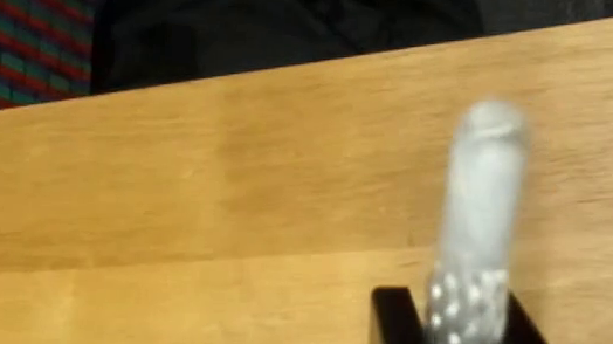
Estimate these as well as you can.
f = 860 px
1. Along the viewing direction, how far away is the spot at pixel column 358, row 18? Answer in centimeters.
121.5cm
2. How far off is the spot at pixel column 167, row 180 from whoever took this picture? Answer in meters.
0.312m
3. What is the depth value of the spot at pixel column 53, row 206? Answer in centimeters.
32.9cm
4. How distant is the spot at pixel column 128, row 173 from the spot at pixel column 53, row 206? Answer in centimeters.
3.5cm
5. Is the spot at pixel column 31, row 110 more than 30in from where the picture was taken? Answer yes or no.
no
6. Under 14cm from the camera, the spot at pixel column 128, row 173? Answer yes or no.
no
